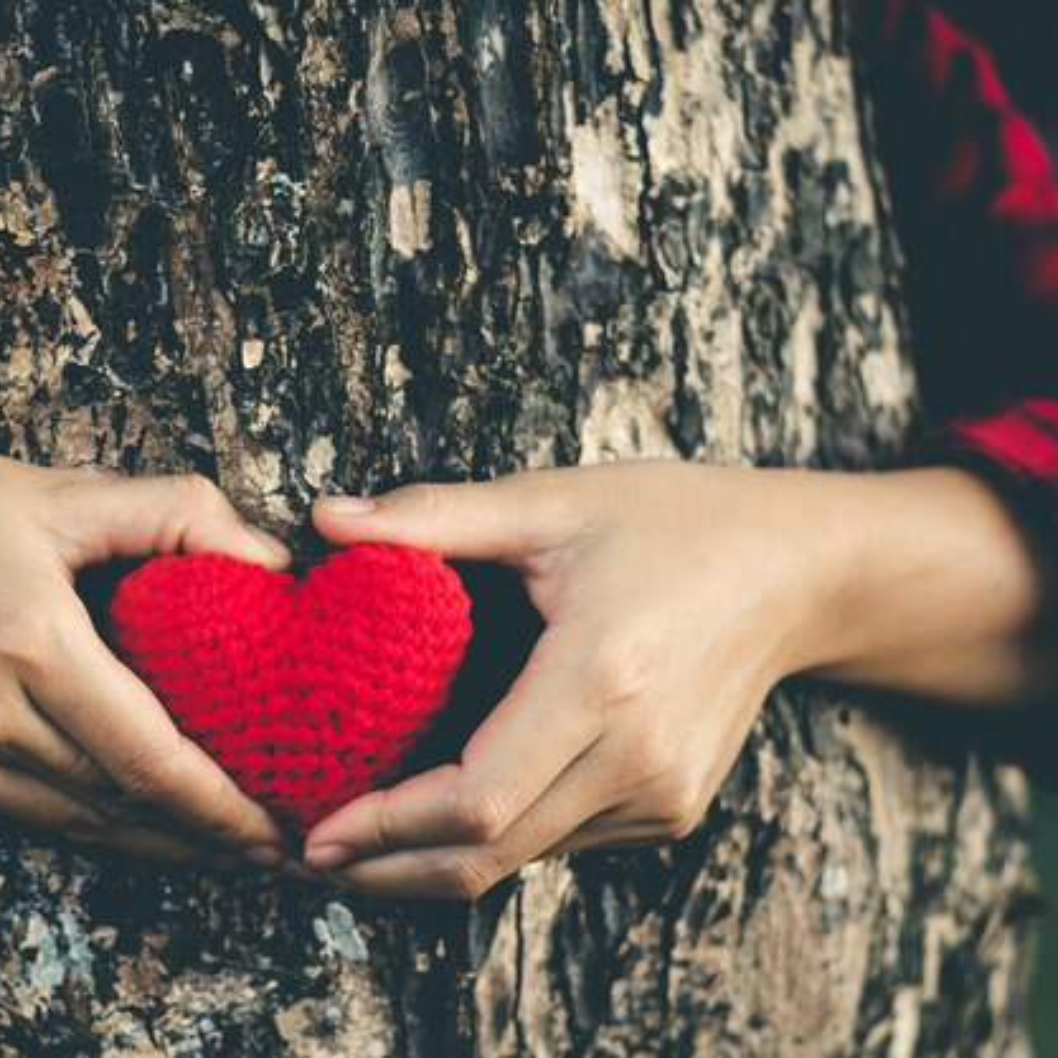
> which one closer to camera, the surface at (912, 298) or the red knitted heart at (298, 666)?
the red knitted heart at (298, 666)
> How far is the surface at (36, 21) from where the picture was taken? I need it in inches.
around 21.2 in
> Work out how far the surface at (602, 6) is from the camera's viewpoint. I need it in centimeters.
around 57.1 cm
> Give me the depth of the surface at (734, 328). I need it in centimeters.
around 60.3 cm
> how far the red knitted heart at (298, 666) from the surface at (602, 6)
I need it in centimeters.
around 21.1 cm
